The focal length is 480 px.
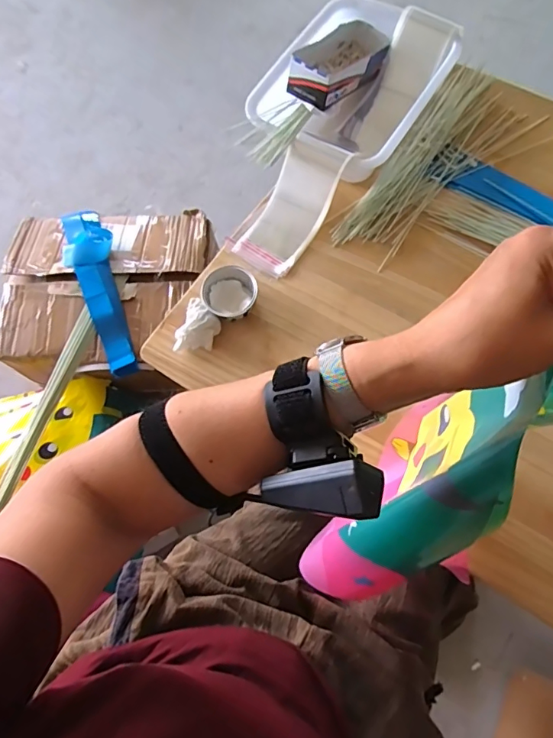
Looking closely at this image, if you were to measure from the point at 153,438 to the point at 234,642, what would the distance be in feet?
0.922

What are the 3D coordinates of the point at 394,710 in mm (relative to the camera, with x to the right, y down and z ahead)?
(121, 349, 481)

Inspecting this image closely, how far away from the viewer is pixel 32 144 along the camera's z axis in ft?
5.185

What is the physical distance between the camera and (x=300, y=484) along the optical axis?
27.4cm

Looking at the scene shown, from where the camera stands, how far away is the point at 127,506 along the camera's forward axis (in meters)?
0.302

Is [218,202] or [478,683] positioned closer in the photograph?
[478,683]

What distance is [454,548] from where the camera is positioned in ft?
1.347

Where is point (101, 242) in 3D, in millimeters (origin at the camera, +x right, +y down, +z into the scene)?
(-360, -261, 1003)

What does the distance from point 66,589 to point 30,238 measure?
39.33 inches

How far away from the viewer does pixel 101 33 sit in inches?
74.85

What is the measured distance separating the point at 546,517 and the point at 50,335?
90.8 cm

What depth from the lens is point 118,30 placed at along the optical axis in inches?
75.14

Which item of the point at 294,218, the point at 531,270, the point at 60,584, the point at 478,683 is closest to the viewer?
the point at 531,270

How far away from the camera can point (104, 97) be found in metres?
1.735

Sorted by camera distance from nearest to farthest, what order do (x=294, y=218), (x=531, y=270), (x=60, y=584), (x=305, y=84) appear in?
(x=531, y=270)
(x=60, y=584)
(x=305, y=84)
(x=294, y=218)

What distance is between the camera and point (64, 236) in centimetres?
104.7

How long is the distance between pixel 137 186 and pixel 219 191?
260 mm

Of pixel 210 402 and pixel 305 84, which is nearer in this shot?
pixel 210 402

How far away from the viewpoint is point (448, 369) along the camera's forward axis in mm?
238

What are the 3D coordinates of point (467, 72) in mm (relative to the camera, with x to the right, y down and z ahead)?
(327, -505, 818)

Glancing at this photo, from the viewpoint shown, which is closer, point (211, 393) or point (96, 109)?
point (211, 393)

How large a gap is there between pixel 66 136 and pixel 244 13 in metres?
0.896

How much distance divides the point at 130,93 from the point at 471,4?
4.231 ft
